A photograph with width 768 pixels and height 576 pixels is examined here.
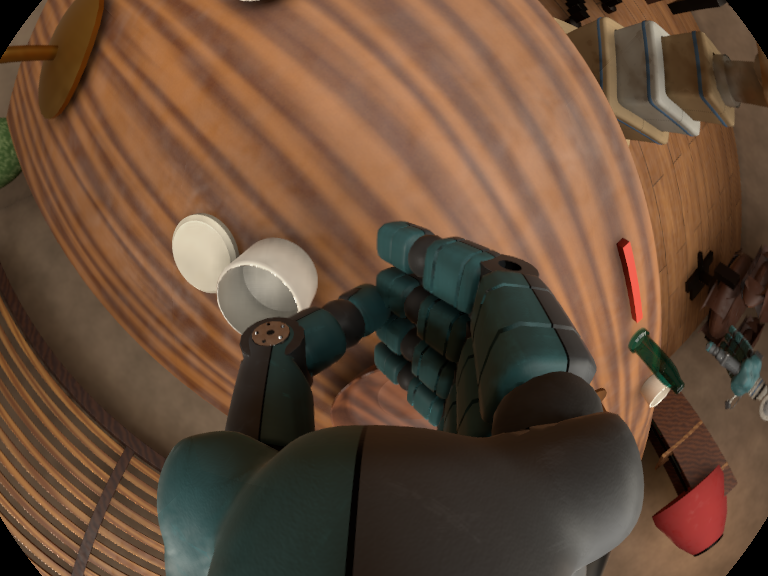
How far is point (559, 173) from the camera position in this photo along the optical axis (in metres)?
0.24

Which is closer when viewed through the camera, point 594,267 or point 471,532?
point 471,532

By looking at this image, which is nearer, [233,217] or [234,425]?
[234,425]

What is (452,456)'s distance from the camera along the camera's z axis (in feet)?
0.09

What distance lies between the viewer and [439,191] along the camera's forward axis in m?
0.26

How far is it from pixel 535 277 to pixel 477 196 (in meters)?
0.20

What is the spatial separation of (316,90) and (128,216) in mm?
328

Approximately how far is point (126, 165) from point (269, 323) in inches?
14.81

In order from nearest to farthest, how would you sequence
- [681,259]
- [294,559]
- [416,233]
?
1. [294,559]
2. [416,233]
3. [681,259]

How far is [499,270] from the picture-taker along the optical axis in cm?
8.9

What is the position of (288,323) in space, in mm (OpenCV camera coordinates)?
(-46, 17, 124)

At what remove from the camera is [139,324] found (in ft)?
1.17

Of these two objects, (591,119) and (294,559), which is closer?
(294,559)

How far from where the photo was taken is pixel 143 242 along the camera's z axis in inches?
11.10

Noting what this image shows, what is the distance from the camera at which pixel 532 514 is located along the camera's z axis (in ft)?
0.07

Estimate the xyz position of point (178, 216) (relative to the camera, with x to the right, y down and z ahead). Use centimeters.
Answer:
(-26.4, -9.2, 26.8)

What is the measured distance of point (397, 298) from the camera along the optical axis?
0.476 feet

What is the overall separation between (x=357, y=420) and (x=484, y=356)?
40.0 cm

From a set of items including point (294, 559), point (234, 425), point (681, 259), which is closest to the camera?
point (294, 559)

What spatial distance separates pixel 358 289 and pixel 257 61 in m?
0.27

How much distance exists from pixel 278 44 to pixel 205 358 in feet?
1.53

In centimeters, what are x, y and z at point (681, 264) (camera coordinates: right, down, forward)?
(218.6, -17.3, 109.6)

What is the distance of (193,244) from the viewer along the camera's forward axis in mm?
273
